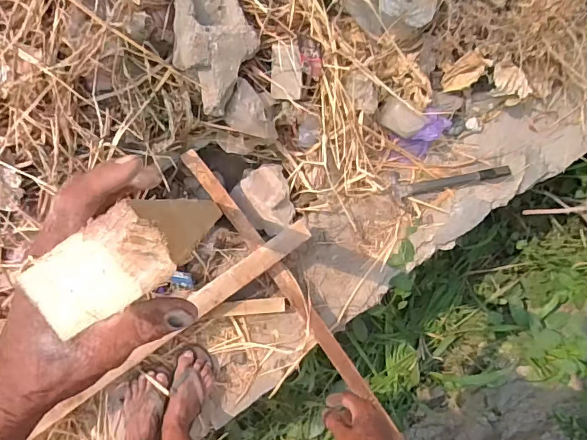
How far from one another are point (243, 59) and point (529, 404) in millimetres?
1391

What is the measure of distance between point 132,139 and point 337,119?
0.506 metres

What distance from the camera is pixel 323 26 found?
3.590ft

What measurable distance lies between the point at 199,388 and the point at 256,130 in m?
0.657

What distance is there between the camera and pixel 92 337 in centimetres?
25.7

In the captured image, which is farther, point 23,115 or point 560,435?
point 560,435

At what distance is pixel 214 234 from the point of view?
1255 mm

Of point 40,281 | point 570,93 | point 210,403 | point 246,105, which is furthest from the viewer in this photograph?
point 570,93

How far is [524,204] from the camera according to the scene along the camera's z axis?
1878 millimetres

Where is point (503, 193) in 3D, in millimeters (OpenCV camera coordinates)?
(622, -78, 1344)

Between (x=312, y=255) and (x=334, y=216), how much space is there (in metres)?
0.126

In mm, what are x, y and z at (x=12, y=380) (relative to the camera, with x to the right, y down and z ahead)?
(-159, 91, 256)

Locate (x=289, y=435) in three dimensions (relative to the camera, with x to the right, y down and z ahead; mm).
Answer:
(-14, 818, 1718)

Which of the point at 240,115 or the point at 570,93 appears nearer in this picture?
the point at 240,115

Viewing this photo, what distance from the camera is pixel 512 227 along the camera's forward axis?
6.370ft

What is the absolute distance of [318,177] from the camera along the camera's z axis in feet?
4.036

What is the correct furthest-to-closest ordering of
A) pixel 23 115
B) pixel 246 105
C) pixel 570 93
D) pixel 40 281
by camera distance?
pixel 570 93
pixel 246 105
pixel 23 115
pixel 40 281

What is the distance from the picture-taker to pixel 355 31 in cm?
115.0

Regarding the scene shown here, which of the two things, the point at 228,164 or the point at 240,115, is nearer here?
the point at 240,115

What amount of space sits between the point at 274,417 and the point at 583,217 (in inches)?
54.76

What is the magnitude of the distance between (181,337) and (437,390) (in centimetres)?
111.9

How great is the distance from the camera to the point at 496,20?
117.1cm

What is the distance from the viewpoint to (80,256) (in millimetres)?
184
